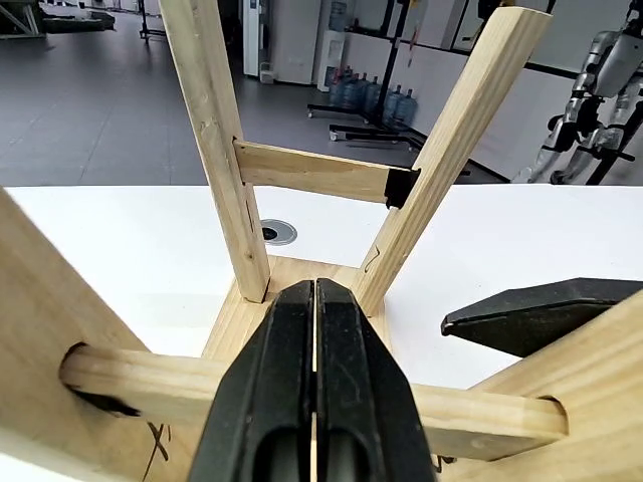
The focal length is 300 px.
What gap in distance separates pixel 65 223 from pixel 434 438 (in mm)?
403

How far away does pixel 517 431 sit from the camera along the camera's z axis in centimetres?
8.5

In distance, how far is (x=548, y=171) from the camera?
5.820 ft

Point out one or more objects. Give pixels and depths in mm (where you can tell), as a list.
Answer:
- dark fitting [402, 187]: 207 mm
- round cable port [273, 232]

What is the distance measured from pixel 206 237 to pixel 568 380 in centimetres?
33.8

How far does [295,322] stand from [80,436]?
75 mm

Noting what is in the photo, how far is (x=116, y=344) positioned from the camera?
0.10 metres

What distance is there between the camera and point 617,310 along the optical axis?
0.08 metres

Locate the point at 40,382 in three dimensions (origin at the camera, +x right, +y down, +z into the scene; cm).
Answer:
(-7.3, 3.1, 7.8)

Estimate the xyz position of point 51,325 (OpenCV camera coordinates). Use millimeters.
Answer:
(-72, 17, 82)

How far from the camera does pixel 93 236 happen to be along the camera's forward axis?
0.32 metres

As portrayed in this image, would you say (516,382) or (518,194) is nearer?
(516,382)

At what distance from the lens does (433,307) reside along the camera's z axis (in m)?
0.32

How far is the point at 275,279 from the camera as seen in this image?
0.29m

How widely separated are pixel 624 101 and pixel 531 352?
7.487ft

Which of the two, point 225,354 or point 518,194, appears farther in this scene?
point 518,194

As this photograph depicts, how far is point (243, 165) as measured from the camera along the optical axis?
7.74 inches

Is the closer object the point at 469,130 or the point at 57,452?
the point at 57,452
